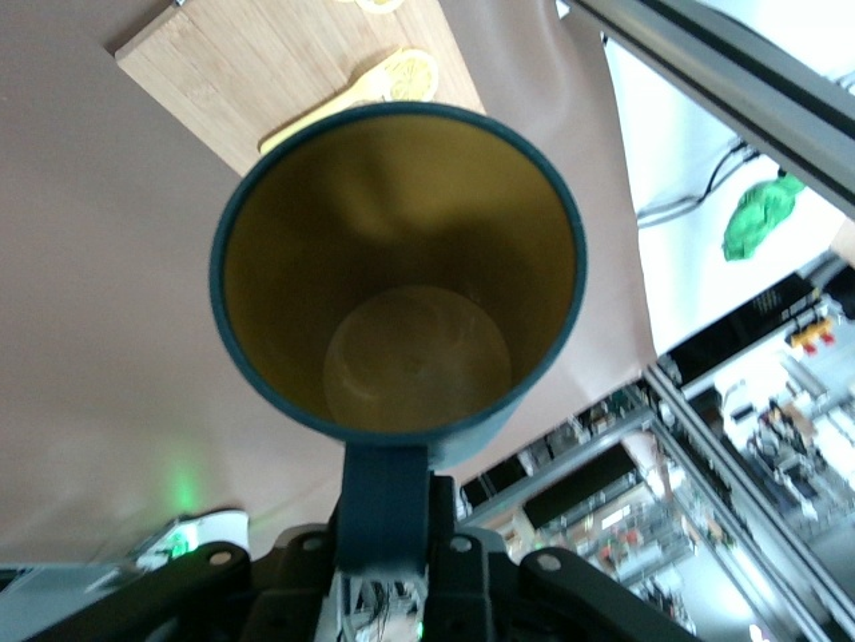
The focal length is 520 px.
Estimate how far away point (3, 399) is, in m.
0.595
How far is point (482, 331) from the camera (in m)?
0.197
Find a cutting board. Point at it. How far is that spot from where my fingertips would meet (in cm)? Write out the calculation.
Where the fingertips would meet: at (399, 522), depth ≈ 16.4 cm
Cutting board: at (235, 67), depth ≈ 41.9 cm
Ahead = object depth - fingertip depth = 41.9 - 16.4 = 25.5 cm
Right of the fingertips ≈ -14.9 cm
Down from the fingertips ≈ -27.3 cm
Total distance = sqrt(ahead^2 + right^2 + down^2) = sqrt(25.5^2 + (-14.9)^2 + (-27.3)^2) = 40.2 cm
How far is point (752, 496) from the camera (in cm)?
133.5
